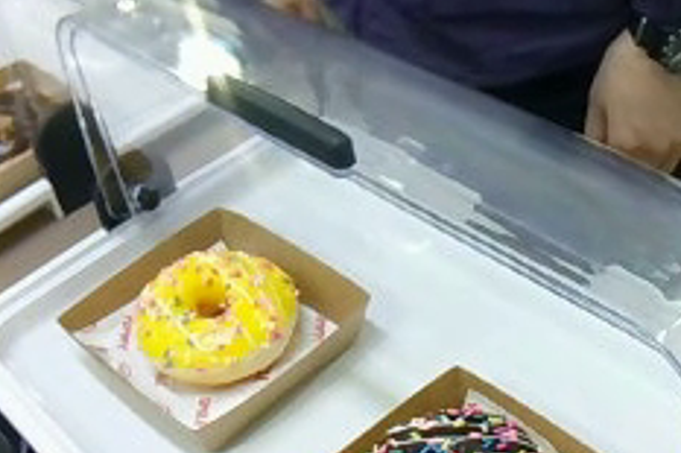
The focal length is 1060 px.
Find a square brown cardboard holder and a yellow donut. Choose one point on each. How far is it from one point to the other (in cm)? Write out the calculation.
Square brown cardboard holder: at (322, 284), depth ~ 60.6 cm
Yellow donut: at (217, 314), depth ~ 61.0 cm
Gap in the image plane ~ 6.5 cm
Depth gap = 61.0 - 60.6 = 0.4 cm
Straight-line distance = sqrt(gap in the image plane**2 + depth gap**2) = sqrt(6.5**2 + 0.4**2) = 6.5 cm
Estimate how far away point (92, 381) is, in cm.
59.8
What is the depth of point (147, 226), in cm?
67.9
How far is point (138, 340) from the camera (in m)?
0.59
